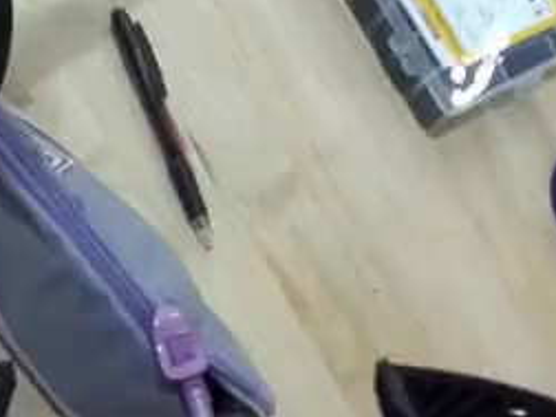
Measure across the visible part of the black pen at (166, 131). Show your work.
True span ≈ 14.2 cm
Endpoints: (122, 9), (208, 247)
Span in pixels = √((208 − 122)² + (247 − 9)²) = 253 px
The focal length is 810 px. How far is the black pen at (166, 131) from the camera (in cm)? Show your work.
Depth = focal length × true span / span in pixels = 810 × 14.2 / 253 = 45.5 cm
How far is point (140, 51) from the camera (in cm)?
44.7
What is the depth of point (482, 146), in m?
0.50
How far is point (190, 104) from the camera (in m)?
0.46
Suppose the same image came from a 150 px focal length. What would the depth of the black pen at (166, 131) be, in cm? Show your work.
Depth = focal length × true span / span in pixels = 150 × 14.2 / 253 = 8.4 cm
